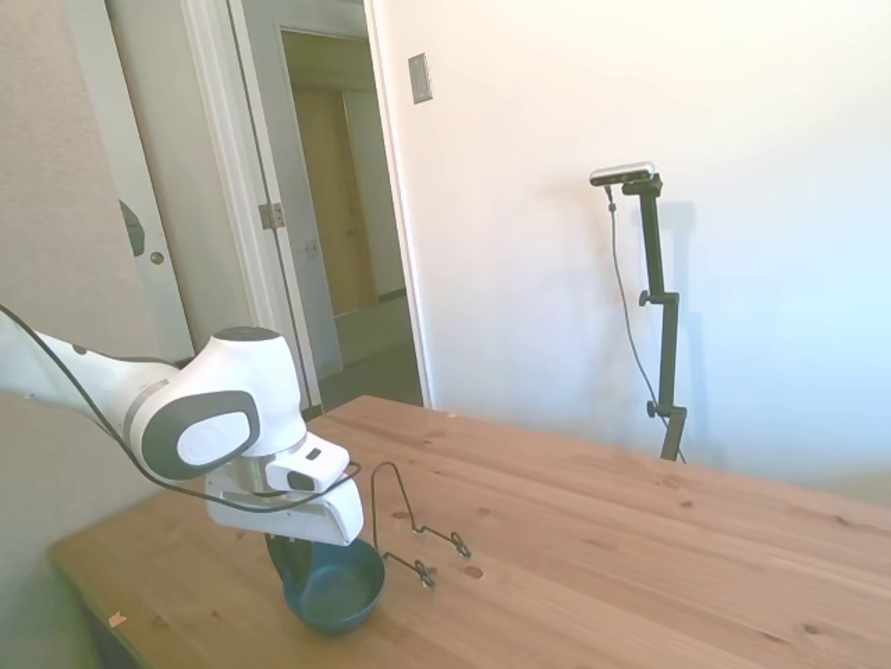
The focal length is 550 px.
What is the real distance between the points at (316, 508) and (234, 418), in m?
0.157
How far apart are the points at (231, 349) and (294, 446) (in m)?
0.132
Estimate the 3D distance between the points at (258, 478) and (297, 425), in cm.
6.9
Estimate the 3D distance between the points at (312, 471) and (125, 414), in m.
0.192
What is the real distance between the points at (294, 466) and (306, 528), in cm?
9.0
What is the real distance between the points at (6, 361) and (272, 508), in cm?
30.4
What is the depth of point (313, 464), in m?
0.607
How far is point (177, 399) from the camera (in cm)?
51.6
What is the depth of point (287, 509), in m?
0.640
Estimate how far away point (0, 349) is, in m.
0.440
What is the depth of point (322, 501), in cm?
61.8
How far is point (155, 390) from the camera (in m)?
0.534
